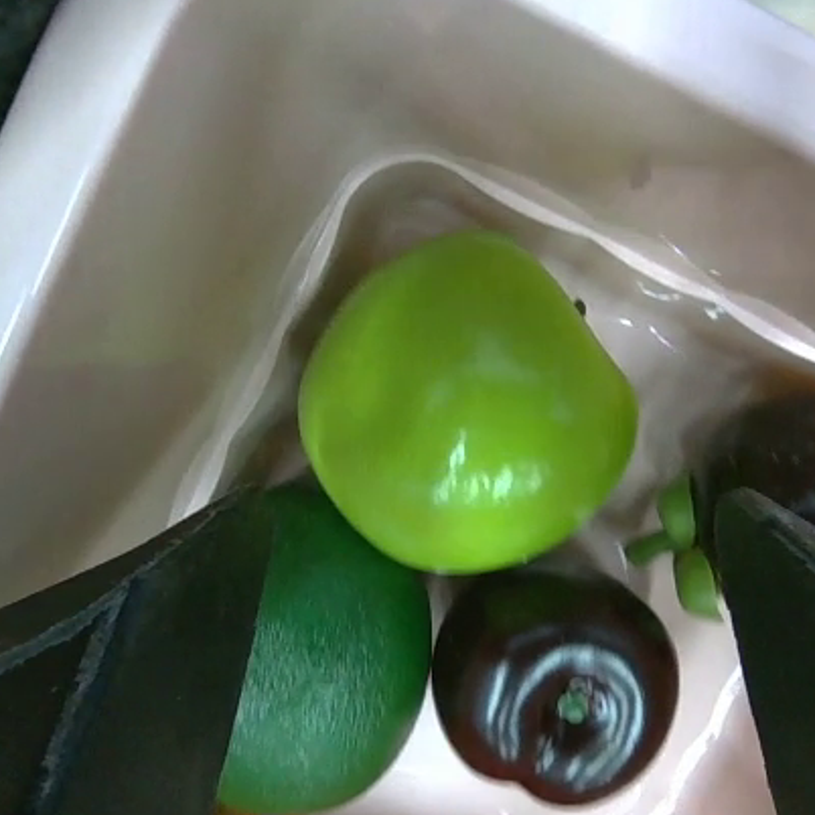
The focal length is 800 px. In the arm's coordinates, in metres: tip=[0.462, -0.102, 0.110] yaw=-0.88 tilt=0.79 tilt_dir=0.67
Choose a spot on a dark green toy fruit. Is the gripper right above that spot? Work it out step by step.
Dark green toy fruit: at (329, 682)
Spot straight below the gripper: (495, 493)
Error right in the image: about -0.038 m
Error up in the image: about -0.046 m
Image right, in the arm's axes = (cos(yaw), sin(yaw)) = (cos(-0.88), sin(-0.88)) = (0.637, -0.771)
Image up, in the arm's axes = (-sin(yaw), cos(yaw)) = (0.771, 0.637)
Move = error right * image right + error up * image up = -0.038 * (0.637, -0.771) + (-0.046) * (0.771, 0.637) = (-0.060, 0.000) m
Target = tip + move = (0.462, -0.102) + (-0.060, 0.000) = (0.402, -0.102) m
Distance to move = sqrt((-0.060)^2 + 0.000^2) = 0.060 m
Lined up (within 0.02 m)? 0.060 >= 0.02, so no
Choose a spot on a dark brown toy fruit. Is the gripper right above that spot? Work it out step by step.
Dark brown toy fruit: at (562, 682)
Spot straight below the gripper: (495, 493)
Error right in the image: about 0.016 m
Error up in the image: about -0.048 m
Image right, in the arm's axes = (cos(yaw), sin(yaw)) = (cos(-0.88), sin(-0.88)) = (0.637, -0.771)
Image up, in the arm's axes = (-sin(yaw), cos(yaw)) = (0.771, 0.637)
Move = error right * image right + error up * image up = 0.016 * (0.637, -0.771) + (-0.048) * (0.771, 0.637) = (-0.027, -0.043) m
Target = tip + move = (0.462, -0.102) + (-0.027, -0.043) = (0.435, -0.145) m
Distance to move = sqrt((-0.027)^2 + (-0.043)^2) = 0.051 m
Lined up (within 0.02 m)? 0.051 >= 0.02, so no
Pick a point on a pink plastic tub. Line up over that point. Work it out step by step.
Pink plastic tub: at (136, 226)
Spot straight below the gripper: (495, 493)
Error right in the image: about -0.046 m
Error up in the image: about 0.047 m
Image right, in the arm's axes = (cos(yaw), sin(yaw)) = (cos(-0.88), sin(-0.88)) = (0.637, -0.771)
Image up, in the arm's axes = (-sin(yaw), cos(yaw)) = (0.771, 0.637)
Move = error right * image right + error up * image up = -0.046 * (0.637, -0.771) + 0.047 * (0.771, 0.637) = (0.007, 0.065) m
Target = tip + move = (0.462, -0.102) + (0.007, 0.065) = (0.469, -0.037) m
Distance to move = sqrt(0.007^2 + 0.065^2) = 0.065 m
Lined up to begin with (within 0.02 m)? 0.065 >= 0.02, so no
